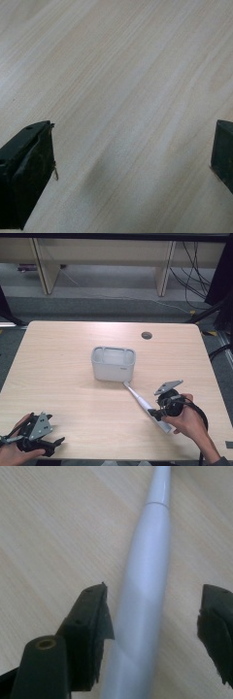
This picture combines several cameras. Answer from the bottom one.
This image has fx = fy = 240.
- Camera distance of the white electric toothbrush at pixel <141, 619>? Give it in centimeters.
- Its depth is about 12.7 cm.
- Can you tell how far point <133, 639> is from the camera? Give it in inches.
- Maybe 4.7 in.
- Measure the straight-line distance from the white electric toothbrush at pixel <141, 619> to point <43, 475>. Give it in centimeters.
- approx 12.7 cm
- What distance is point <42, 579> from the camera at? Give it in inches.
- Close to 6.1 in.
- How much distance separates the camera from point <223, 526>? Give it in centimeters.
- Approximately 15.6 cm.
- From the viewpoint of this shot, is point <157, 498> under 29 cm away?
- Yes.
